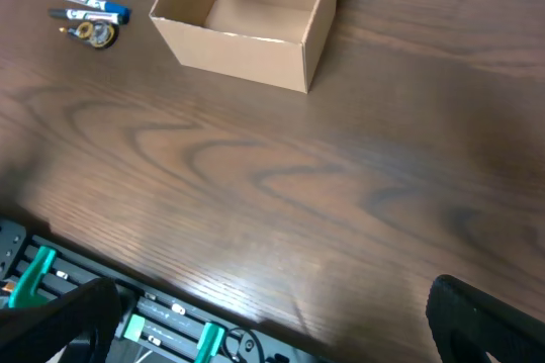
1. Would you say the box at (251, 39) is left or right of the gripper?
left
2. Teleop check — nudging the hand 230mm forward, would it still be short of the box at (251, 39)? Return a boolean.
True
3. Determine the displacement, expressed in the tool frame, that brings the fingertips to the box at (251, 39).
Left 23mm, up 63mm, forward 316mm
